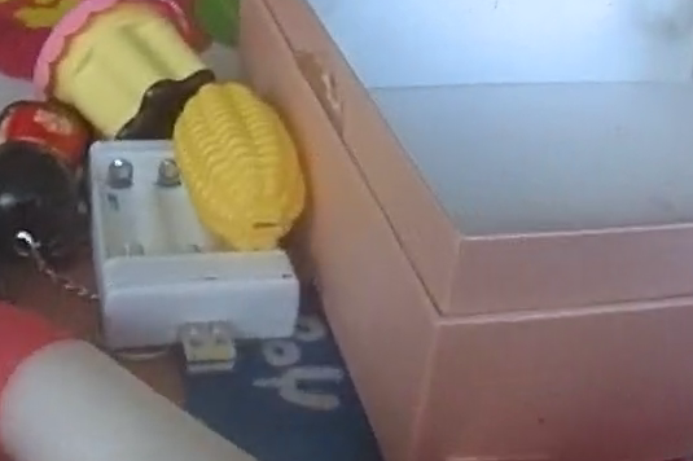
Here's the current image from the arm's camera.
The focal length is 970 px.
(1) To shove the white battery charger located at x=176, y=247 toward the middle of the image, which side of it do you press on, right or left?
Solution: Left
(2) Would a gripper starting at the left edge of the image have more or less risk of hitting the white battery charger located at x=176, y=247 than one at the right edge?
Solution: More
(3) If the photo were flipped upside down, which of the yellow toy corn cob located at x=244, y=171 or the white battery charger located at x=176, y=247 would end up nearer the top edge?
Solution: The white battery charger
